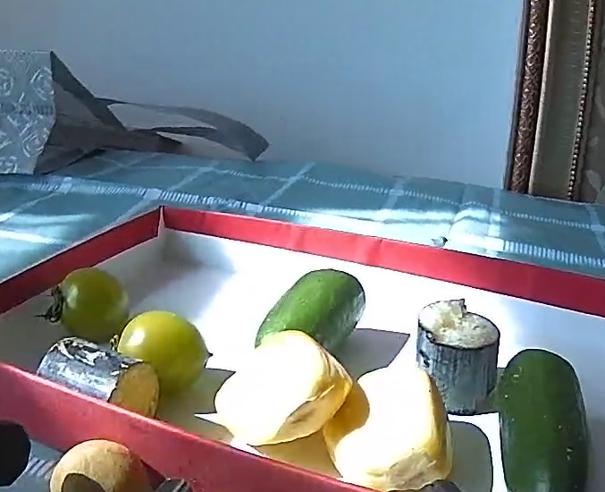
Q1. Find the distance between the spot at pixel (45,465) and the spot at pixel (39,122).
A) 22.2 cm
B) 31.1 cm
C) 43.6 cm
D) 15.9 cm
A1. C

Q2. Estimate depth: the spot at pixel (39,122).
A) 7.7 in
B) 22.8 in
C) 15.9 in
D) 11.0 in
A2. B

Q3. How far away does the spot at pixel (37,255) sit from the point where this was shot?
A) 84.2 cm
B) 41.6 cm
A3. B

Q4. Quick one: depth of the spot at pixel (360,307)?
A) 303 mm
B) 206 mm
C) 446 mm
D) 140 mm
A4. A

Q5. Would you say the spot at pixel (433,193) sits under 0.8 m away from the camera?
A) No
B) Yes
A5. B

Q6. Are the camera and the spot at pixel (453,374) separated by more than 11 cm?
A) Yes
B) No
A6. A

